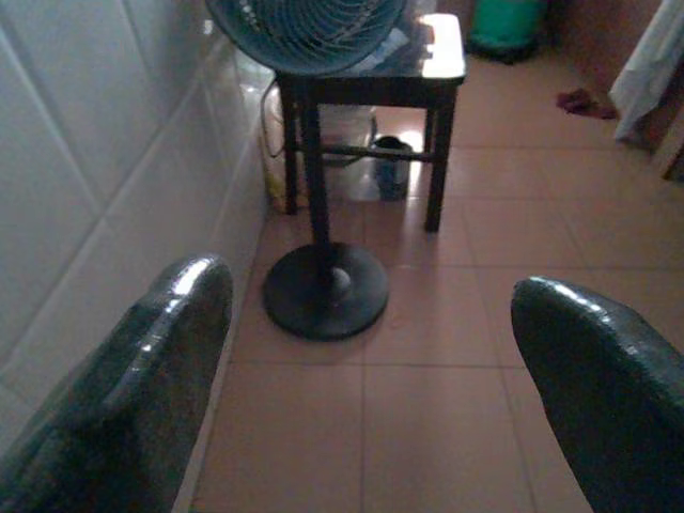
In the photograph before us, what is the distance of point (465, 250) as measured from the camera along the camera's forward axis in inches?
42.18

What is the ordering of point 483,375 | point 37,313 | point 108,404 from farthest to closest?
1. point 483,375
2. point 37,313
3. point 108,404

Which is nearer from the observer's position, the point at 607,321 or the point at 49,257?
the point at 607,321

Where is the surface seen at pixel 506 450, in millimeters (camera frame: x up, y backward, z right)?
(-348, -777, 290)

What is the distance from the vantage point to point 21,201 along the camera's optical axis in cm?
35.1

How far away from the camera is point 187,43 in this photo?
639 millimetres

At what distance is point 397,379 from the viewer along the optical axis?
85.9 centimetres

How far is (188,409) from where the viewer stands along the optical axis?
7.7 cm

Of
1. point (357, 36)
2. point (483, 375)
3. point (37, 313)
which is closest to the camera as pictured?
point (37, 313)

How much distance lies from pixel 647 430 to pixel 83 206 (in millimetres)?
475

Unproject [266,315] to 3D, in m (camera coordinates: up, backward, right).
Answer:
(-0.130, -0.953, -0.168)

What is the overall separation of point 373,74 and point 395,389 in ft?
2.016

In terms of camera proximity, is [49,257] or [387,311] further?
[387,311]

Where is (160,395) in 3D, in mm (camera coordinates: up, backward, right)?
(-21, -65, -27)

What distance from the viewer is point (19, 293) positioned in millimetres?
351

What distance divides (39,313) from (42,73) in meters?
0.204

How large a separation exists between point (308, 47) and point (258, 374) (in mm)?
605

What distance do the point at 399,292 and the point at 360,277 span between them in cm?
9.3

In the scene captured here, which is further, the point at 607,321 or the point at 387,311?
the point at 387,311

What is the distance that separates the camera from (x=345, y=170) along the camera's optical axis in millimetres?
1125

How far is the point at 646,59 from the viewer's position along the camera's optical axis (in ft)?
4.036

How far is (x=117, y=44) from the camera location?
0.468 m

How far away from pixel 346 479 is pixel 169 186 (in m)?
0.563
